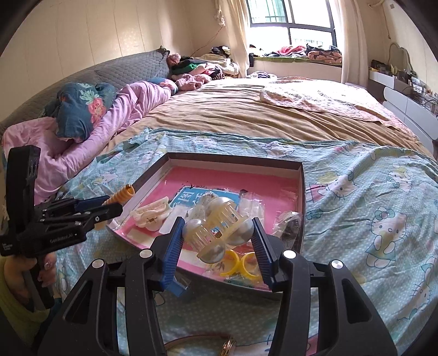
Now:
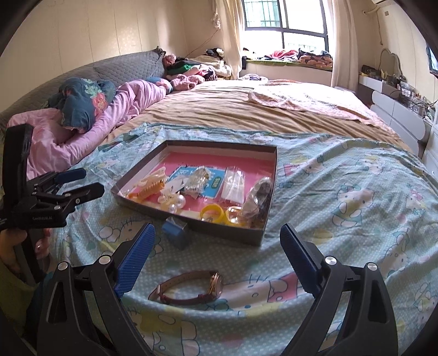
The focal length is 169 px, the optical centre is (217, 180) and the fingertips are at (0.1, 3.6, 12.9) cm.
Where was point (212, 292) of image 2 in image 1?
out of view
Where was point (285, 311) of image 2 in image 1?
out of view
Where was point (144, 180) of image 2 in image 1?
[141, 209]
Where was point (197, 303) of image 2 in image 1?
out of view
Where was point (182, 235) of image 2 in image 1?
[185, 294]
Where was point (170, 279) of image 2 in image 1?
[173, 340]
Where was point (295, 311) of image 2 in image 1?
out of view
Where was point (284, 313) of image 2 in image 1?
out of view
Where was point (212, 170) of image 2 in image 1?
[222, 193]
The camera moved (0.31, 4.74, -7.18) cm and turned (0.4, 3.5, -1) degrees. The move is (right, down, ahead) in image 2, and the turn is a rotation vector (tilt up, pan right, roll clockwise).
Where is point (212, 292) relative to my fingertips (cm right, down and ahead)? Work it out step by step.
In image 1: out of view, so can't triangulate
Depth by eye ≈ 15.8 cm
Right of the camera ≈ -0.5 cm
Down from the camera ≈ 12.6 cm
Offset = (right, down, depth) - fingertips = (-0.5, 12.6, 15.8) - (0.1, 3.6, 12.9) = (-0.6, 9.0, 2.9) cm
If I closed now, would that point be between the fingertips? no
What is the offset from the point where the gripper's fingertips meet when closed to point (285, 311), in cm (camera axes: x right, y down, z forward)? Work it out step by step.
In image 1: out of view, so can't triangulate
Depth by eye ≈ 12.9 cm
Right of the camera ≈ 7.4 cm
Down from the camera ≈ 14.2 cm
Offset = (right, down, depth) - fingertips = (7.4, 14.2, 12.9) - (0.1, 3.6, 12.9) = (7.3, 10.6, 0.0) cm
If I closed now, would that point be between the fingertips? no
